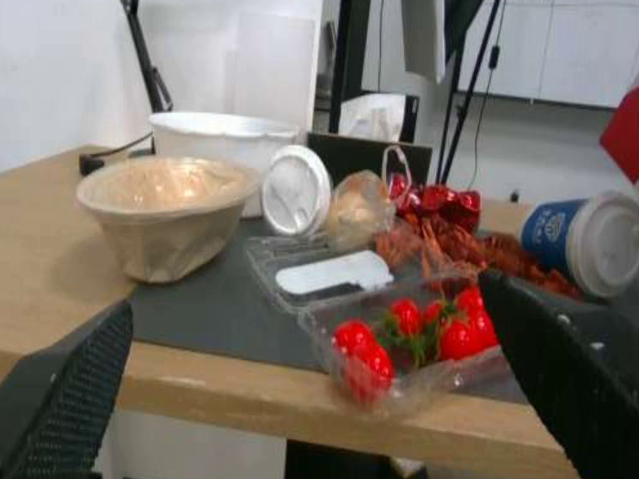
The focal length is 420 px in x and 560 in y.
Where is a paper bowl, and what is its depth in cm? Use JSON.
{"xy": [164, 211], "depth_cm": 31.6}
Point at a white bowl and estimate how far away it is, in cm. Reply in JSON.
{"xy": [220, 137], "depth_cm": 49.6}
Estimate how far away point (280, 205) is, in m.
0.48
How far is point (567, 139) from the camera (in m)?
2.74
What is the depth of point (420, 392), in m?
0.24
